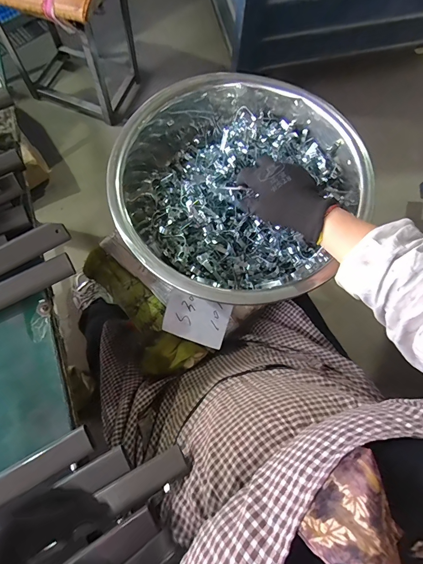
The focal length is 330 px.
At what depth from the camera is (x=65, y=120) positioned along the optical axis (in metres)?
1.328

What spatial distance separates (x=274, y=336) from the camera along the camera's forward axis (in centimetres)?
54.0

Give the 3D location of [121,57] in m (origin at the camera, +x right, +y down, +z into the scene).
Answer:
(-0.386, -0.961, 1.432)

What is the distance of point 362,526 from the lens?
15.7 centimetres

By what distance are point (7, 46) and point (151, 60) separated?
54.6 centimetres

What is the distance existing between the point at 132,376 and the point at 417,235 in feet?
1.503

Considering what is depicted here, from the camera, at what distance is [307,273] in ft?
1.680

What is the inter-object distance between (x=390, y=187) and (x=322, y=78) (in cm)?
53.7

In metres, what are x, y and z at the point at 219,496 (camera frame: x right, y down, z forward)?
(0.008, 0.192, 0.299)

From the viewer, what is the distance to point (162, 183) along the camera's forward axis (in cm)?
56.1

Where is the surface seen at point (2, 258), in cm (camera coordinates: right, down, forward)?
(-24.8, -2.8, 39.6)

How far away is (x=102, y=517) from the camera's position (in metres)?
0.267

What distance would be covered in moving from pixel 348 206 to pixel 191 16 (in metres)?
1.555

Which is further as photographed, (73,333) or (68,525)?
(73,333)

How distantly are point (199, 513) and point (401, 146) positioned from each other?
1.430 m

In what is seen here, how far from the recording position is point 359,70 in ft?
4.427

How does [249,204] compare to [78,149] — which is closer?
[249,204]

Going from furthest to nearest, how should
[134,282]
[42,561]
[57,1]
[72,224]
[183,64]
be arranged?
[183,64] → [72,224] → [57,1] → [134,282] → [42,561]

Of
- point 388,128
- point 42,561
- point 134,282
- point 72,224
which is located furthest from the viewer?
point 388,128

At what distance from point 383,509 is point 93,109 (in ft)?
4.963

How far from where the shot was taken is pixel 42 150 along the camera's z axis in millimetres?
1298

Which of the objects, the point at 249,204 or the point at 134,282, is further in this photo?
the point at 134,282

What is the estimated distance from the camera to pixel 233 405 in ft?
1.210
